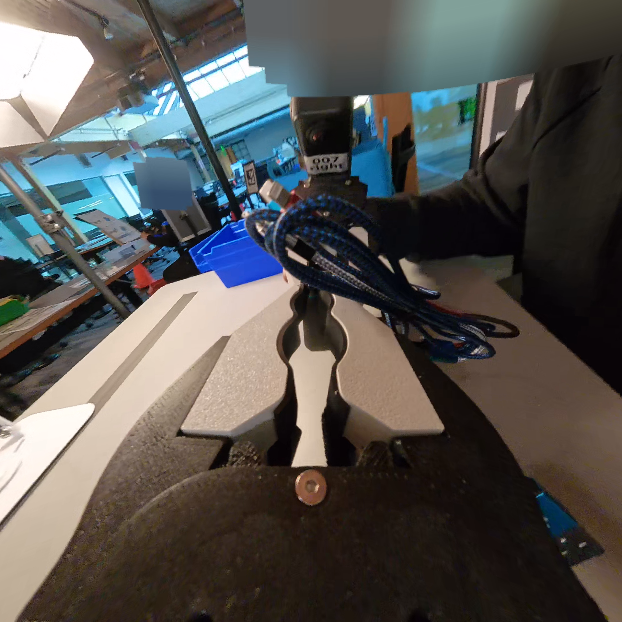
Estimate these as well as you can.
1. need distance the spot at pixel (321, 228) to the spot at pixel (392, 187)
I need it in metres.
0.964 m
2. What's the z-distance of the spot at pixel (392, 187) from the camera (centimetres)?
91.7 cm
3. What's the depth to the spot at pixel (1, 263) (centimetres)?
253.5 cm
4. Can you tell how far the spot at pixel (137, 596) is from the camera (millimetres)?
39 mm
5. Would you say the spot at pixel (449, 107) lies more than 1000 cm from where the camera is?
No
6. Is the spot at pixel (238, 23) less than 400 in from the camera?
Yes
